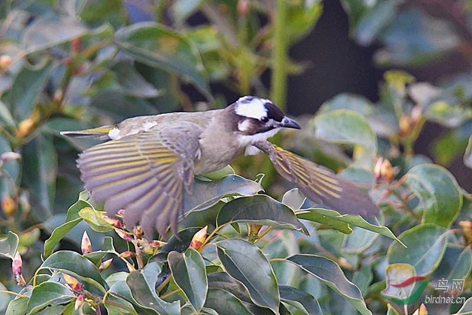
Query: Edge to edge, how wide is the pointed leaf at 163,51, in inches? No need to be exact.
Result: 1 in
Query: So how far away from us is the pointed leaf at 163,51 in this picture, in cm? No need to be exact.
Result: 64 cm
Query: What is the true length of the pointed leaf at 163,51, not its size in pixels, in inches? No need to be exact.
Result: 3 in
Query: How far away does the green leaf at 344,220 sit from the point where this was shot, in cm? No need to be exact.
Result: 43 cm
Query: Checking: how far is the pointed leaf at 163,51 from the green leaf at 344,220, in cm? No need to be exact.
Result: 26 cm
